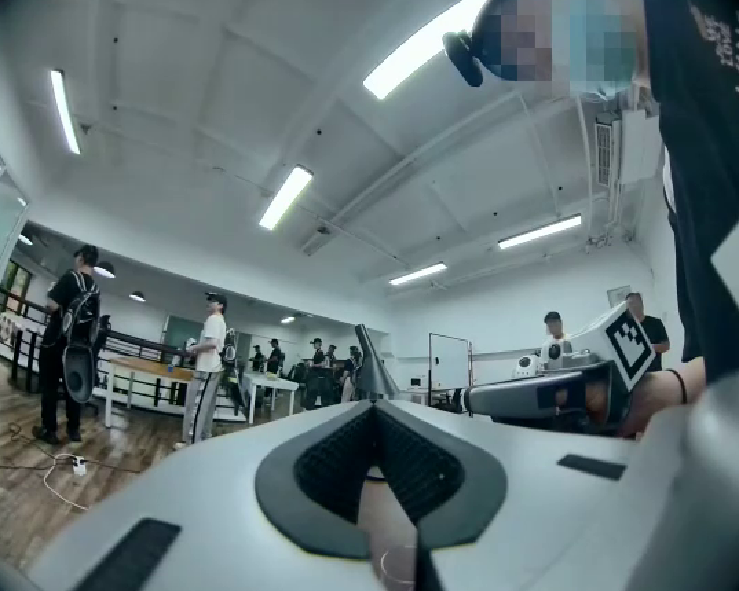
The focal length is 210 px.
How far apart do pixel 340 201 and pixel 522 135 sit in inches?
106.28

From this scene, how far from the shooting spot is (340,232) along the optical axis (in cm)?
358.9

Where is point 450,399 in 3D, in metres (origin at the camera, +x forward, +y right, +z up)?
(3.800, 1.656, -2.111)

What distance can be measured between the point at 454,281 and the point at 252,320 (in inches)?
220.09

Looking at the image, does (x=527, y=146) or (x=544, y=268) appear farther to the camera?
(x=544, y=268)

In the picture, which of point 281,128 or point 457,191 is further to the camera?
point 457,191

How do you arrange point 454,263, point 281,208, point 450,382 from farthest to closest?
point 454,263 > point 450,382 > point 281,208

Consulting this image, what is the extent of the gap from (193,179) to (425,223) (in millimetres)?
4006

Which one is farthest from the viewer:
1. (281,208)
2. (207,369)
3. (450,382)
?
(450,382)

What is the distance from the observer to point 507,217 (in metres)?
2.936

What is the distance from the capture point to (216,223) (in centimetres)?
319.1

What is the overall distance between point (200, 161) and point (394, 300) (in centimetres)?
517.7

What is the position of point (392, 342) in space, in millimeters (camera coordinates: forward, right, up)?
(5404, 623, -1264)

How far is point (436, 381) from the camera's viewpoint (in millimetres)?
3004

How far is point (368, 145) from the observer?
7.574ft

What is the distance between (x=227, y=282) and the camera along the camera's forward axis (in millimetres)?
3185

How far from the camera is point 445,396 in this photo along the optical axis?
3.848 m

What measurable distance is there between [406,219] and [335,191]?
1.260 meters

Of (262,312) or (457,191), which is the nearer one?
(457,191)

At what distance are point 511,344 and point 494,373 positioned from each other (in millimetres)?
657

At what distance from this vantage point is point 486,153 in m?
2.092

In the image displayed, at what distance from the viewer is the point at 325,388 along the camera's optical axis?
3.136 m

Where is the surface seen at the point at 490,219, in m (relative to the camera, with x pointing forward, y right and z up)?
(3.038, 1.986, 1.263)
